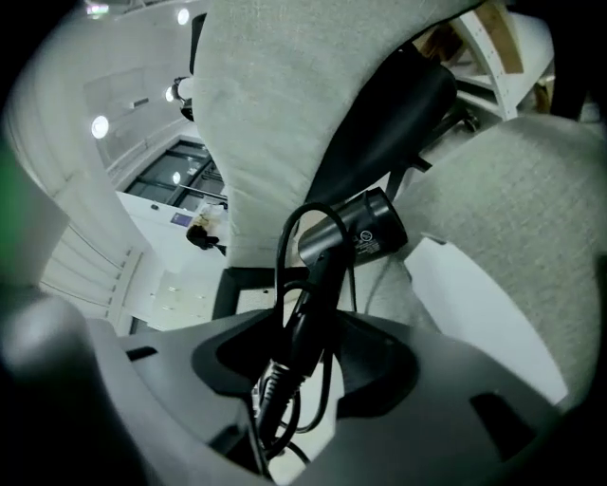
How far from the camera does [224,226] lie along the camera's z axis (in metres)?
2.787

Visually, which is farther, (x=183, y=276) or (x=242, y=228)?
(x=183, y=276)

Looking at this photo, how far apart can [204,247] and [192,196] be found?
2.115 m

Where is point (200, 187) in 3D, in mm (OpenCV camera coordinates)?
(-3011, -1533, 3483)

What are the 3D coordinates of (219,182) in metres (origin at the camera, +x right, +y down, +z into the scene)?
(-2.593, -1.758, 3.828)

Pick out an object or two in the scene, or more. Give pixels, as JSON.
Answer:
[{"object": "hair dryer", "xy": [365, 228]}]

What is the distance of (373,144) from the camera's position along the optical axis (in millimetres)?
225

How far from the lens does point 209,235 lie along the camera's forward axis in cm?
245.8

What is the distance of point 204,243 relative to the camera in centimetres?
227.6

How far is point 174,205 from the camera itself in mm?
2845

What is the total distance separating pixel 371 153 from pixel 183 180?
507.7 cm

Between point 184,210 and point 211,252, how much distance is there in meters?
1.266

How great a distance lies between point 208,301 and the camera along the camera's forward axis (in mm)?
1805

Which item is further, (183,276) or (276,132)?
(183,276)

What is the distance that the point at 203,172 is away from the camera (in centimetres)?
370.4

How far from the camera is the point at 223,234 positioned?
2.663 m

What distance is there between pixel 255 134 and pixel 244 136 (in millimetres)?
16
